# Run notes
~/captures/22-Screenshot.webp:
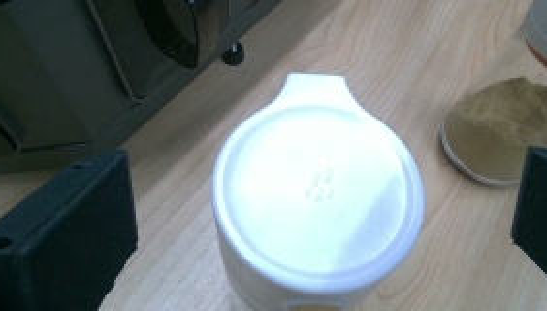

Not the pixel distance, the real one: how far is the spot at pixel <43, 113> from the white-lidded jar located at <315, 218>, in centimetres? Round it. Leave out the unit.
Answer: 17
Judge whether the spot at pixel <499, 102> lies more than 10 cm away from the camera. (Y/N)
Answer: Y.
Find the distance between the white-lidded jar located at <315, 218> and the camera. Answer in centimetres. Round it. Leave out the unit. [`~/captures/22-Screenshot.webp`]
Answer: 13
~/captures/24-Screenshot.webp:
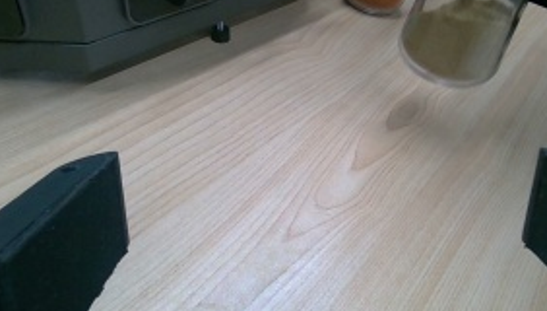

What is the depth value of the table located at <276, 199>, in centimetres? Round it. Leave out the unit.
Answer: 28
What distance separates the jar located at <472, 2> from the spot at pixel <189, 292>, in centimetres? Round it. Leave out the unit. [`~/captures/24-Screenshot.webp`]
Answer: 25
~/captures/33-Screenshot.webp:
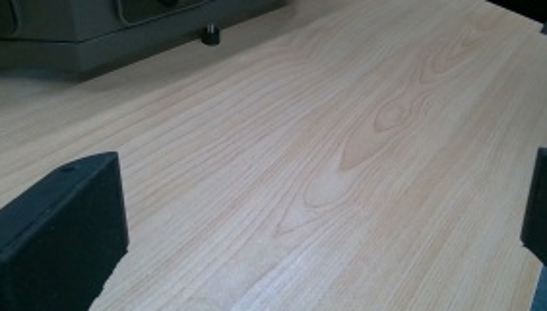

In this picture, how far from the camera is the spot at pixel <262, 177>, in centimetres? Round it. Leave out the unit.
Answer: 29
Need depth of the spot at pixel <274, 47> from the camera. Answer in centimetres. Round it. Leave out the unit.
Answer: 43
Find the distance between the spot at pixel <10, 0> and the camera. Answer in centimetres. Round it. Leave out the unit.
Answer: 27
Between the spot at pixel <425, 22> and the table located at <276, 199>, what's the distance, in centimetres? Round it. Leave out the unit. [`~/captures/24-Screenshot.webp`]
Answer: 16
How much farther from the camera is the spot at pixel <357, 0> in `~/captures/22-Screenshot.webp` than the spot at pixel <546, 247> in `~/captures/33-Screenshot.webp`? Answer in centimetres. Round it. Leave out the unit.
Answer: 31
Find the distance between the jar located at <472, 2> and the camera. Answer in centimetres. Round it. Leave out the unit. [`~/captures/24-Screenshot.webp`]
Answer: 27
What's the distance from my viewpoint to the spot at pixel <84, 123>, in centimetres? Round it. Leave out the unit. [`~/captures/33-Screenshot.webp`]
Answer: 30
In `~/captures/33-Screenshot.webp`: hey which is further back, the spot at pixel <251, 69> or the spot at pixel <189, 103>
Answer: spot at pixel <251, 69>
